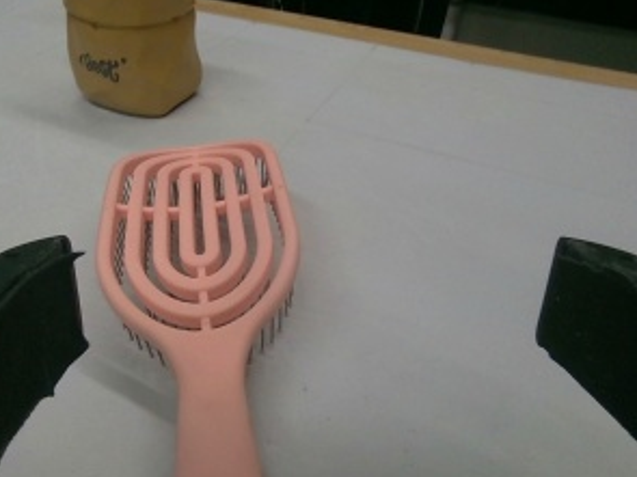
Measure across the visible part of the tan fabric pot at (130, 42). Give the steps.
Actual size ≈ 7.6 cm
Opposite edges: (70, 48), (195, 48)
Size in pixels = 195 - 70 = 125 px
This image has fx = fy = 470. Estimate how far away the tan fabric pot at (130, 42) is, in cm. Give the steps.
Distance from the camera = focal length · actual size / size in pixels = 470 · 7.6 / 125 = 28.6 cm
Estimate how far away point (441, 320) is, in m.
0.186
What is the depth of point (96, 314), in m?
0.187
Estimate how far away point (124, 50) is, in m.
0.272
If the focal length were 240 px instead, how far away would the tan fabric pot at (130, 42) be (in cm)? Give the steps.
Distance from the camera = focal length · actual size / size in pixels = 240 · 7.6 / 125 = 14.6 cm
